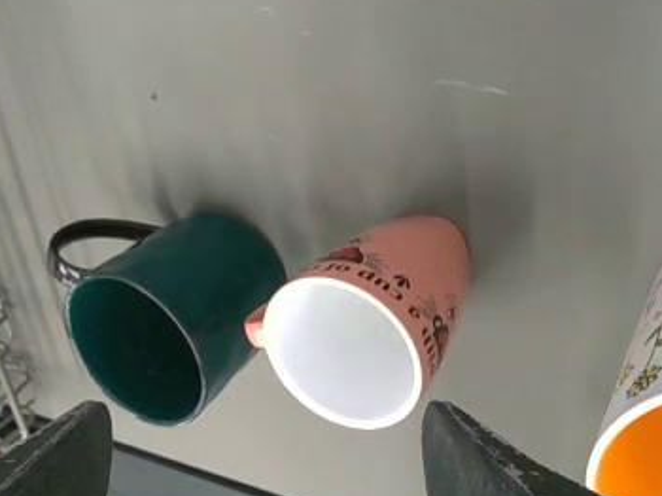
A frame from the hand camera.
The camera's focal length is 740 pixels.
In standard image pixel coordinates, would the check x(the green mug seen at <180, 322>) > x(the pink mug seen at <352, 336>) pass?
no
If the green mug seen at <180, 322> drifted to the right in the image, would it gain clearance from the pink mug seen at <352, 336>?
no
